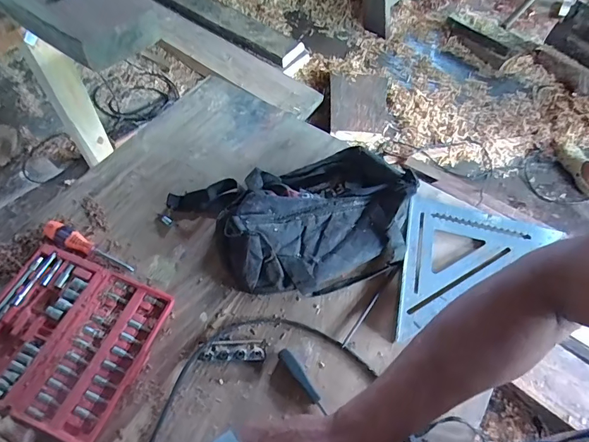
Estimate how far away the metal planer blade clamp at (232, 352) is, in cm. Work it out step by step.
Edge pixels: (200, 353), (265, 353)
Physical span ≈ 10.4 cm
Span in pixels = 265 − 200 = 65 px
Focal length ≈ 410 px
Distance = focal length × physical span / span in pixels = 410 × 10.4 / 65 = 65.6 cm
